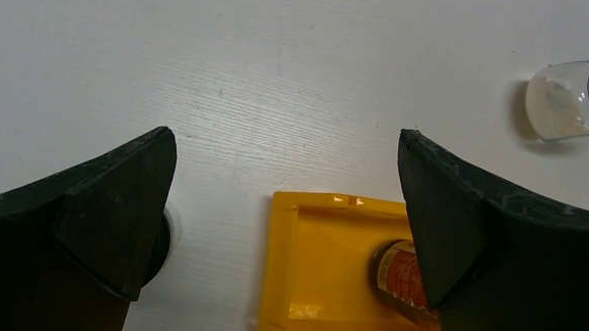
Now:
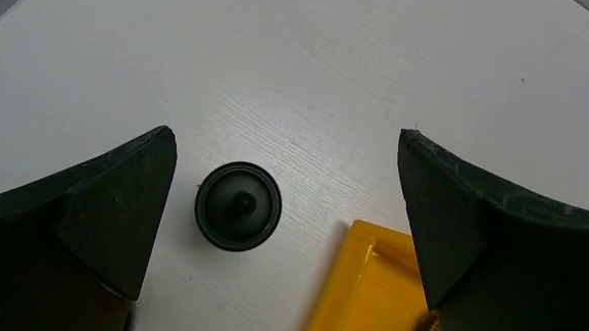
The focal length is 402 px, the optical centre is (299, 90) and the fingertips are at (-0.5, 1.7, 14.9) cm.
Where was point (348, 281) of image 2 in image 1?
[283, 249]
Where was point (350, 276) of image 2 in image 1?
[284, 245]
